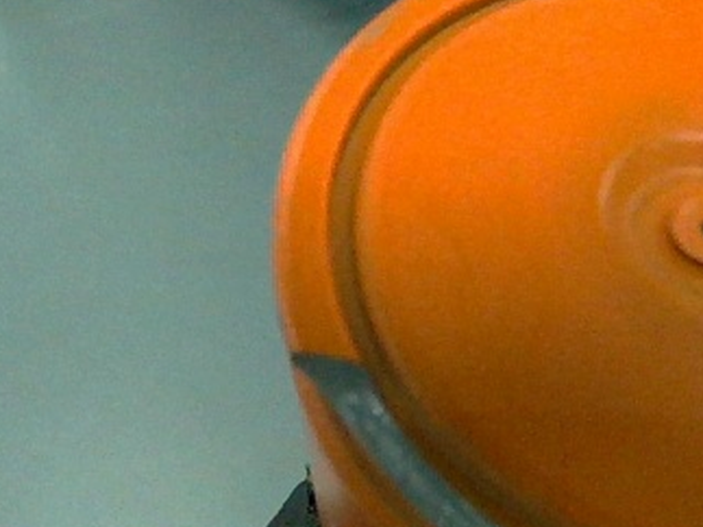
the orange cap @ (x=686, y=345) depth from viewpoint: 6.8 cm
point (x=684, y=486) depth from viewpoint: 6.5 cm
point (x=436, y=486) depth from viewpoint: 6.7 cm
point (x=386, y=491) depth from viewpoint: 6.8 cm
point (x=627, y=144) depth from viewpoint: 7.2 cm
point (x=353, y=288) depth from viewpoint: 7.2 cm
